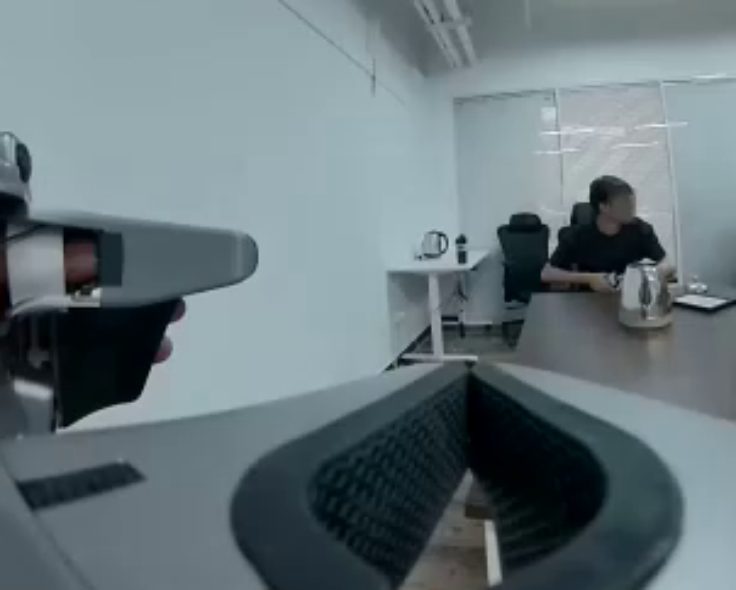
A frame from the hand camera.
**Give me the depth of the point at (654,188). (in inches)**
105.2 in

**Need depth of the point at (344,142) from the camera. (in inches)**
83.9 in

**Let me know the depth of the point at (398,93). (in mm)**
2772 mm

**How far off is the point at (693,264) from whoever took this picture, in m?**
2.646 m

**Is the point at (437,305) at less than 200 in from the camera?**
yes

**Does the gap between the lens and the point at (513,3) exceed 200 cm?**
yes

